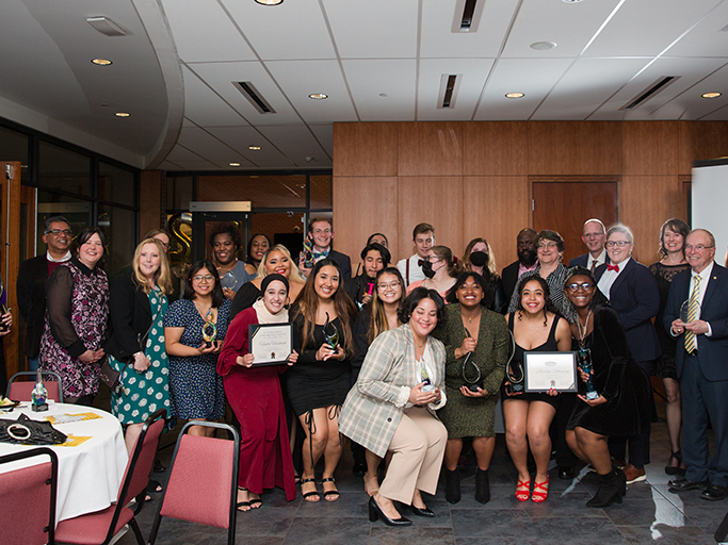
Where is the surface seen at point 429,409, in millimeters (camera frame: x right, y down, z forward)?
(443, 928, 3774)

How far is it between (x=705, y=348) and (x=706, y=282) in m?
0.48

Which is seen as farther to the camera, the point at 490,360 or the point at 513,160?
the point at 513,160

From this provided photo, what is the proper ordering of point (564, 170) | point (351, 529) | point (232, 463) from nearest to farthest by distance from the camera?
point (232, 463) → point (351, 529) → point (564, 170)

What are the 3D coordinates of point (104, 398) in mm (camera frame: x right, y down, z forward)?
(-3253, 1591, 7178)

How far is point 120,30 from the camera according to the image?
498 centimetres

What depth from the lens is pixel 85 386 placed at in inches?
161

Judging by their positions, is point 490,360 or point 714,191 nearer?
point 490,360

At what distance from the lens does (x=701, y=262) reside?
395 cm

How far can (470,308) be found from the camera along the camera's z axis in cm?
400

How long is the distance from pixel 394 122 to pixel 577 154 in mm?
2531

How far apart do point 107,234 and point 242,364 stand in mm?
7311

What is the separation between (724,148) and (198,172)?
9.30 meters

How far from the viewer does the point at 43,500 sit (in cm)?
213

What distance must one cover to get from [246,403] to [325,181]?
8.26 m

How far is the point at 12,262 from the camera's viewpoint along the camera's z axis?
5.71m

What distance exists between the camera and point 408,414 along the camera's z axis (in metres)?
3.74

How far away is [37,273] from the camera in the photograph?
17.2 ft

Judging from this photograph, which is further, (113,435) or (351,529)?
(351,529)

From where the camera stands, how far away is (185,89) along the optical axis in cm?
634

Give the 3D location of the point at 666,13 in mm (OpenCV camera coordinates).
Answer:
(2374, -2034, 4296)

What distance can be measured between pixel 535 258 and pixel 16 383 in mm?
4152

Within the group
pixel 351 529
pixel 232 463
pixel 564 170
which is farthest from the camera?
pixel 564 170
